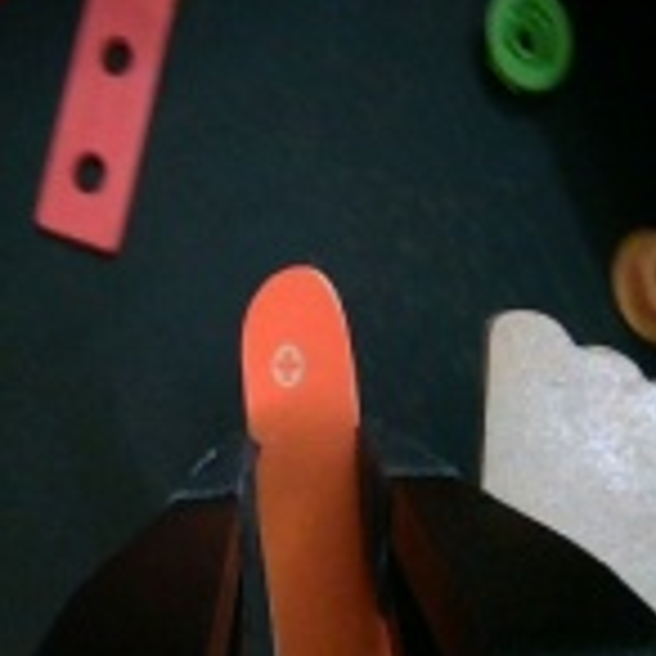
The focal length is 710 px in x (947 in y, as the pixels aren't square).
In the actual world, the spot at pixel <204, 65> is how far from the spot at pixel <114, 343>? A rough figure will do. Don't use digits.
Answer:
Eight centimetres
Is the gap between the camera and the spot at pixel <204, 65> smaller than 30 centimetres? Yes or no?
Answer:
Yes
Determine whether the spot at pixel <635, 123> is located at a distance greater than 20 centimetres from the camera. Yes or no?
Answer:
Yes
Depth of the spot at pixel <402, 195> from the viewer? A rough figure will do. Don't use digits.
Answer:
Twenty-four centimetres
